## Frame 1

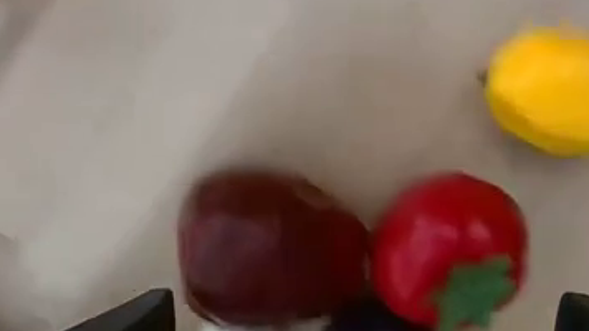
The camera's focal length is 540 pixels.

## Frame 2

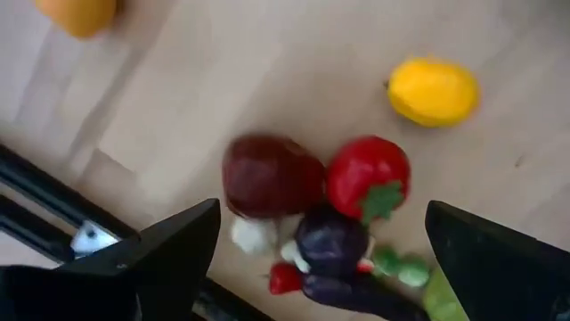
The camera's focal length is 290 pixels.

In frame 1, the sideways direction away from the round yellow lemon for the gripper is left.
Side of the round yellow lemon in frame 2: right.
